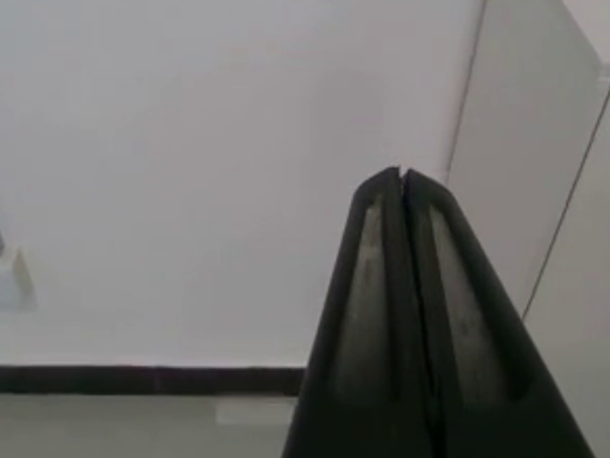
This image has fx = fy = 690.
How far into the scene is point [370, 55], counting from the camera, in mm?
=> about 670 mm
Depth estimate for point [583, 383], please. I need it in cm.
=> about 58.5 cm
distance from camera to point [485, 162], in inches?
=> about 24.1 in
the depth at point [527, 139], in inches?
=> about 20.0 in
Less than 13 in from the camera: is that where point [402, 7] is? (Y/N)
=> N
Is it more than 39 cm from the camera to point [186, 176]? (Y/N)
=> Y
